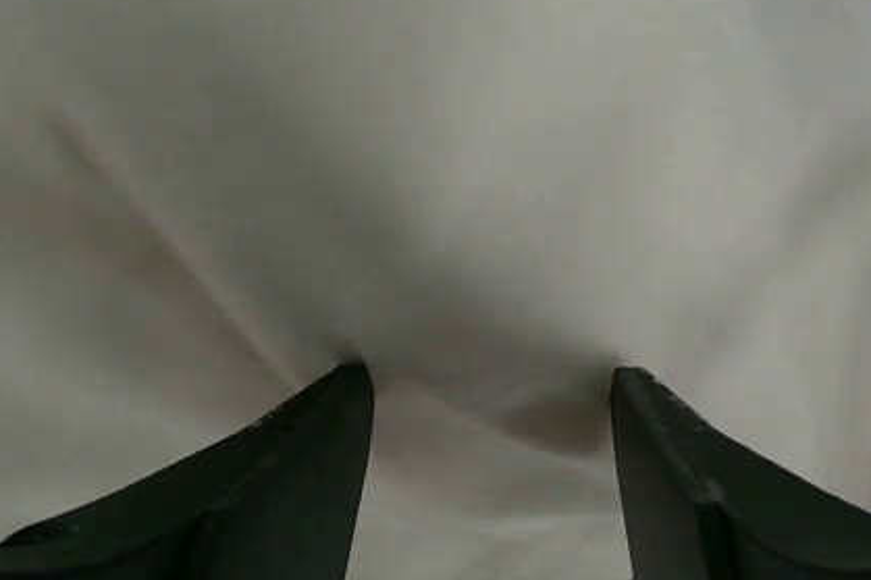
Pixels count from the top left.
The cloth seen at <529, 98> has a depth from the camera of 12.5 centimetres.
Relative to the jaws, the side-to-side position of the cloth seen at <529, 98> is 0.7 centimetres to the right.
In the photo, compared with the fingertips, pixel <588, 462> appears lower.
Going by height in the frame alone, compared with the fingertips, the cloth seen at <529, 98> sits higher.
